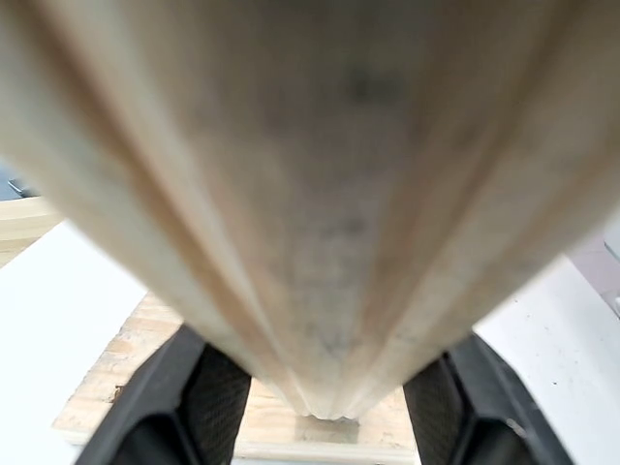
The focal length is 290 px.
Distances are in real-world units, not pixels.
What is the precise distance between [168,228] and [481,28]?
4.9 centimetres

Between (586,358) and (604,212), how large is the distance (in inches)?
9.83

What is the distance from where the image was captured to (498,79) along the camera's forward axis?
3.4cm

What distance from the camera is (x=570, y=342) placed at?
0.751 ft

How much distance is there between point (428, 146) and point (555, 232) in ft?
0.09

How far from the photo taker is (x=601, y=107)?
0.116 ft

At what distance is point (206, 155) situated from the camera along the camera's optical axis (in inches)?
1.62

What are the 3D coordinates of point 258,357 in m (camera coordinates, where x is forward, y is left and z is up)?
(0.070, 0.014, -0.025)

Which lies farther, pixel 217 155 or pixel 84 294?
pixel 84 294

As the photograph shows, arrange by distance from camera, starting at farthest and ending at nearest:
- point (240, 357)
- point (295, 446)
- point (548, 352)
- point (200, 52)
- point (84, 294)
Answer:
point (84, 294) → point (548, 352) → point (295, 446) → point (240, 357) → point (200, 52)

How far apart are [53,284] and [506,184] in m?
0.43

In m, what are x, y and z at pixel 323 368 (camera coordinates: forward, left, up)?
(0.069, -0.001, -0.027)

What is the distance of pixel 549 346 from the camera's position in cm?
22.8

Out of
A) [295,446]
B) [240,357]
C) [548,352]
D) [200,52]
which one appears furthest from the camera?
[548,352]

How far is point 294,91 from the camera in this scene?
0.04 m

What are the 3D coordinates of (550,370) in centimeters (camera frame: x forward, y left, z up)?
(21.3, -16.9, -8.4)

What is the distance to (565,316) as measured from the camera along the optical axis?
24.8cm

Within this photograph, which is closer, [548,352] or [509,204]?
[509,204]

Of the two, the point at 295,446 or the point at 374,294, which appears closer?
the point at 374,294

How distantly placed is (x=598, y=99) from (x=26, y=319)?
41.9cm

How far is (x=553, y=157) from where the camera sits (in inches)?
1.50

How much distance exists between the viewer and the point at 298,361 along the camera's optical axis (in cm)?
6.9

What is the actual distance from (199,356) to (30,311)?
35.7 centimetres
